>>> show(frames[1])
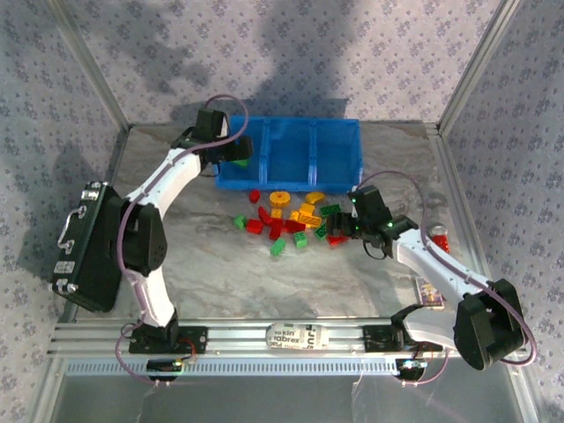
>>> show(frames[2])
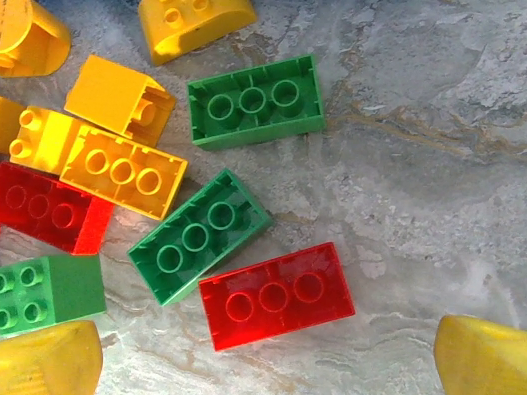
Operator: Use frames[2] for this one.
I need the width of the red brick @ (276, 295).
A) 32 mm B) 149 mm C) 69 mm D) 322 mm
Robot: A) 32 mm
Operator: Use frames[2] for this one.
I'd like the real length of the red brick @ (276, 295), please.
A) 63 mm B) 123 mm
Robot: A) 63 mm
